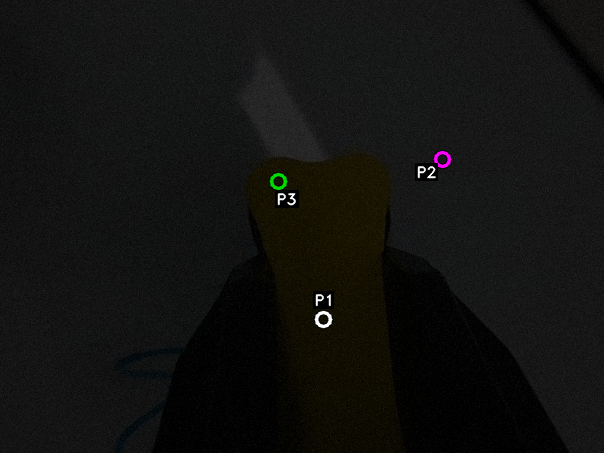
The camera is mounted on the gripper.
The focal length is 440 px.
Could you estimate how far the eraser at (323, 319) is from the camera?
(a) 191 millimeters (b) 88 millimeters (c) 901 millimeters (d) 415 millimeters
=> b
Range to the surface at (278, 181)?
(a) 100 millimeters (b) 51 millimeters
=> a
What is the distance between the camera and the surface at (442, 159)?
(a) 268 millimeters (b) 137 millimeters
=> b
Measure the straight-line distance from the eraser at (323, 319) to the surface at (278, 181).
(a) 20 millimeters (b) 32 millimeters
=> b
